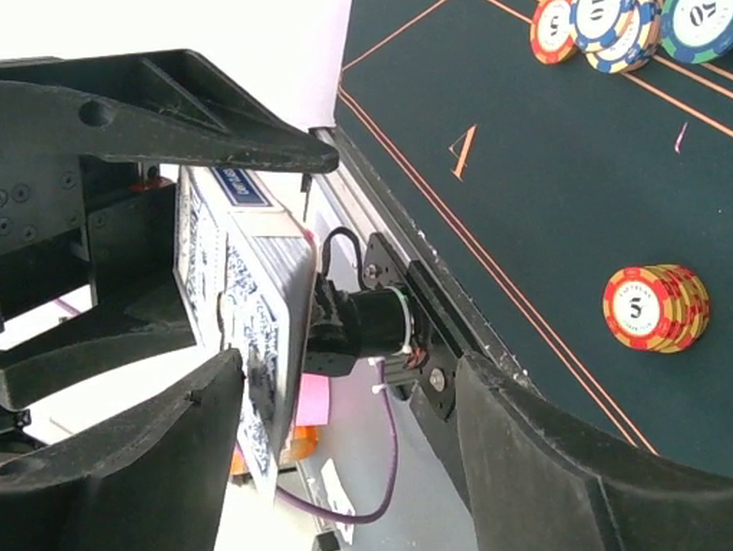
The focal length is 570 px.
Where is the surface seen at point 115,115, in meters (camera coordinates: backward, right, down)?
(-0.173, -0.078, -0.049)

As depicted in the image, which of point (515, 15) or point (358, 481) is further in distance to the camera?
point (358, 481)

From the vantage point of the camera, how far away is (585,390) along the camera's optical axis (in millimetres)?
337

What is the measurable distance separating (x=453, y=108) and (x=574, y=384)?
22.3cm

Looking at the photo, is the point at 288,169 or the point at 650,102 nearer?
the point at 288,169

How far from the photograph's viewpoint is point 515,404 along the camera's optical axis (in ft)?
0.339

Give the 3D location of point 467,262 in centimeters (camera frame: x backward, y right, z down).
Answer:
(-43.7, 7.8, -1.0)

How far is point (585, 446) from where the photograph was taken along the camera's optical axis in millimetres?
84

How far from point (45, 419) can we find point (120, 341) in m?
0.277

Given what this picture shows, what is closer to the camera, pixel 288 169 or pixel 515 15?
pixel 288 169

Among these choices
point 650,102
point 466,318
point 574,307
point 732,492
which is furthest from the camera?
point 466,318

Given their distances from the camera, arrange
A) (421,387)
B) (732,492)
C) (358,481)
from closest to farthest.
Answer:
(732,492)
(421,387)
(358,481)

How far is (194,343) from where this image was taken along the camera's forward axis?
8.81 inches

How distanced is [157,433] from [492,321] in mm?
352

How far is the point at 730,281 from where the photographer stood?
251mm

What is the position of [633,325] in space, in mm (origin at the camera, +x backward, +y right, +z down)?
(-275, 130, 25)

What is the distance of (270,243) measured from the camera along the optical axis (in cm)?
15.3

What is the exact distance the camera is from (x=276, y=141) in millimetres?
197

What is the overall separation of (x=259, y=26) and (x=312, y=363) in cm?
37.7

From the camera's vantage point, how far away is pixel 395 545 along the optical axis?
0.622 metres

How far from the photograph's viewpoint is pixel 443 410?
48.9 cm

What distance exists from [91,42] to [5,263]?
46.0cm

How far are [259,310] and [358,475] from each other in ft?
1.998
